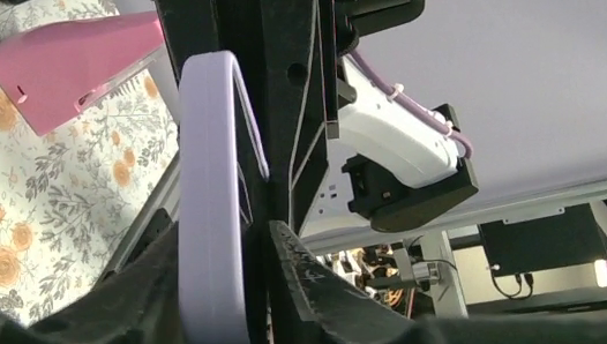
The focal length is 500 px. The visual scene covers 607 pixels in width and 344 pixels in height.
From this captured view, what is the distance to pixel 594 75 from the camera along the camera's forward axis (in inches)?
32.91

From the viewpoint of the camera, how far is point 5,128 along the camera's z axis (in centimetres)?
51.1

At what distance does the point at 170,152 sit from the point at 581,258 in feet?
2.76

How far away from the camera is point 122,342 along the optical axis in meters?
0.06

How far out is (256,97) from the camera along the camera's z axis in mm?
195

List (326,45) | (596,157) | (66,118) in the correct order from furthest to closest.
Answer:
(596,157)
(66,118)
(326,45)

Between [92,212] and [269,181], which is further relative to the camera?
[92,212]

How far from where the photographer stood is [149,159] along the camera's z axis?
795 mm

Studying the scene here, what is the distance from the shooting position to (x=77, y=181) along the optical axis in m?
0.61

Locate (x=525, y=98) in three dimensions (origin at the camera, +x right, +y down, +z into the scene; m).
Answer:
(0.361, -0.121, 0.866)

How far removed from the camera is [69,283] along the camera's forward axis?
54.8 cm

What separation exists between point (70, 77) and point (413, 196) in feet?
1.28

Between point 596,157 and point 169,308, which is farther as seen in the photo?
point 596,157

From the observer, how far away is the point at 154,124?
838 mm

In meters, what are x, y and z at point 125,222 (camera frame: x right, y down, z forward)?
(-0.256, 0.072, 0.685)

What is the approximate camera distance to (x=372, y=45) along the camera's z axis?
83.1 centimetres

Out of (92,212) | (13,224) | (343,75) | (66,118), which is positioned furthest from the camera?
(92,212)

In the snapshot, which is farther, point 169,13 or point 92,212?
point 92,212

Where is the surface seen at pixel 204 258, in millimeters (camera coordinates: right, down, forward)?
(-19, 16, 91)

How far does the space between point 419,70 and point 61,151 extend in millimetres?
577

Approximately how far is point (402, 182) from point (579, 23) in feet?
1.56

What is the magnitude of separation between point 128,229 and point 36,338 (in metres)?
0.69

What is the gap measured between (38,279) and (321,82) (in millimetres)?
445
